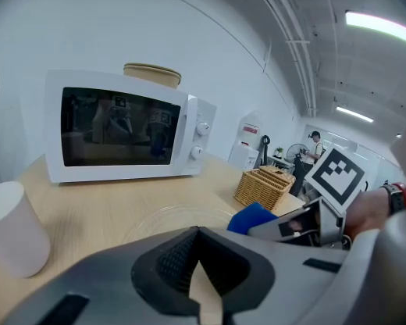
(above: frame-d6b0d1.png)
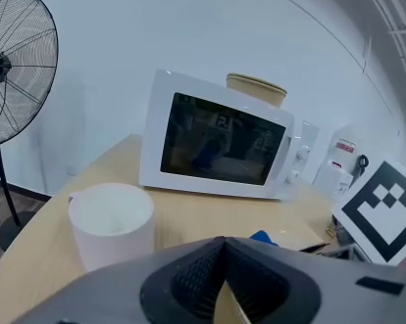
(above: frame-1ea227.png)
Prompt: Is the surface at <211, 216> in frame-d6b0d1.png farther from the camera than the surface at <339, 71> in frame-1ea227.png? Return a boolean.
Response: false

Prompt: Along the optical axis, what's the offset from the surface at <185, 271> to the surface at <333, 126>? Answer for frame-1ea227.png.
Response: around 114.4 centimeters

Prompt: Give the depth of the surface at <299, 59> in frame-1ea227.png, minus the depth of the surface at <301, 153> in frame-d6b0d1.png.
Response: -247.7 centimeters

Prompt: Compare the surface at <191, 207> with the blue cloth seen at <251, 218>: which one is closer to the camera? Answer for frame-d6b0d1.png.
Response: the blue cloth seen at <251, 218>

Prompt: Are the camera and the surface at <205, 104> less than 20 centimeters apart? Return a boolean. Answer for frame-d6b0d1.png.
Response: false

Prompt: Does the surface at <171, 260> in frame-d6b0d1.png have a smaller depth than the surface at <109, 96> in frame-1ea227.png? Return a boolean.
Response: true

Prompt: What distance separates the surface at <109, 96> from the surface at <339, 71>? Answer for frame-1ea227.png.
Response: around 205.9 centimeters

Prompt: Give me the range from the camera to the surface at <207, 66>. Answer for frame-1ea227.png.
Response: around 87.6 centimeters

